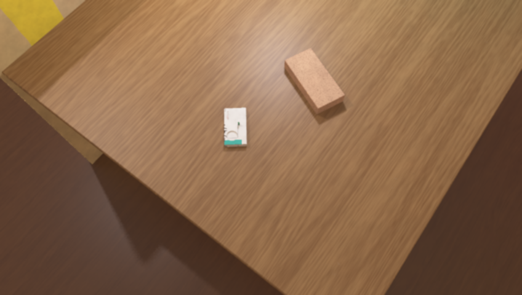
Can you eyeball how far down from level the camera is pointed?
Approximately 67°

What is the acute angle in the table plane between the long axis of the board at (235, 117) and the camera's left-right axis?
Approximately 88°

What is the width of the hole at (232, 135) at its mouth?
Approximately 0.025 m

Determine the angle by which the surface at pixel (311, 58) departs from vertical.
Approximately 90°

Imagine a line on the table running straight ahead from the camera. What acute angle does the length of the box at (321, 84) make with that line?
Approximately 27°

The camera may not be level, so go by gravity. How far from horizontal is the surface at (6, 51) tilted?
Approximately 90°

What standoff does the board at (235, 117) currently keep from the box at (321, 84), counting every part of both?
Approximately 0.140 m

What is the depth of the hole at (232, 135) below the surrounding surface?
Approximately 0.003 m

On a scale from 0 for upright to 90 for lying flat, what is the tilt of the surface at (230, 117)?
Approximately 90°

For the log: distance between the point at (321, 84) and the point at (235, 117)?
Approximately 0.218 m

